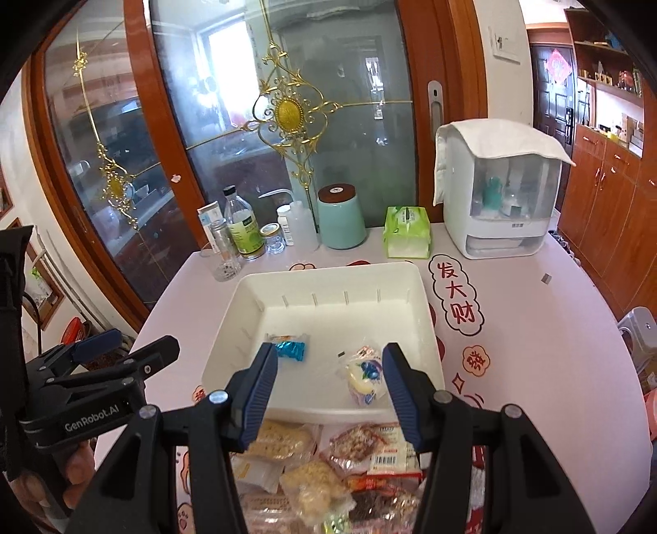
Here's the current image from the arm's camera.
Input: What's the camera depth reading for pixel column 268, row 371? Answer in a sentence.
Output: Seen from the camera, pixel column 268, row 371 lies at a depth of 10.0 centimeters.
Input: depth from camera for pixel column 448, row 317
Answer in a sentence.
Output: In camera coordinates, pixel column 448, row 317 has a depth of 41.1 centimeters.
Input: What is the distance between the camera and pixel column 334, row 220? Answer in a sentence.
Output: In camera coordinates, pixel column 334, row 220 has a depth of 55.7 centimeters.
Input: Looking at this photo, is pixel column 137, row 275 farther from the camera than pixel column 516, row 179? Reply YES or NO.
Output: YES
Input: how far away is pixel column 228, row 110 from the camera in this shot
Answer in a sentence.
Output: The z-distance from the camera to pixel column 228, row 110 is 47.7 centimeters.
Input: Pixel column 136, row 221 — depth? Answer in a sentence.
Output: Pixel column 136, row 221 has a depth from the camera of 73.0 centimeters.
